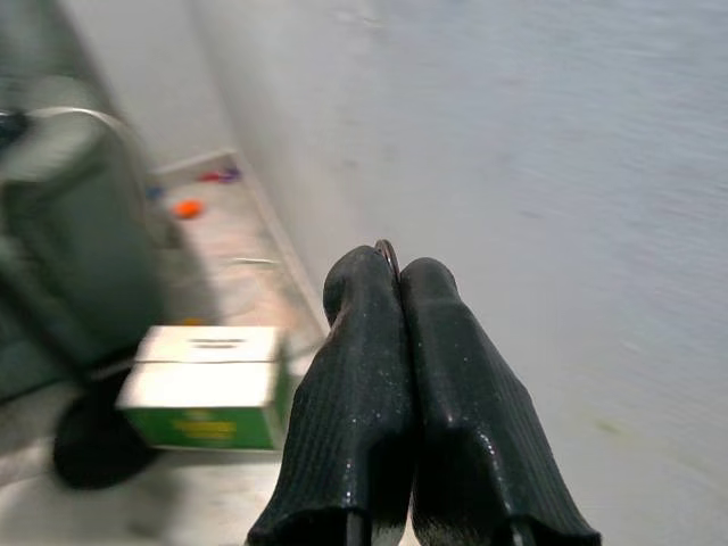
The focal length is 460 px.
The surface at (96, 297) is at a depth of ninety-one centimetres.
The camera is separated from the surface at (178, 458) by eighty-eight centimetres.
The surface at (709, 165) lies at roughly fourteen centimetres from the camera.
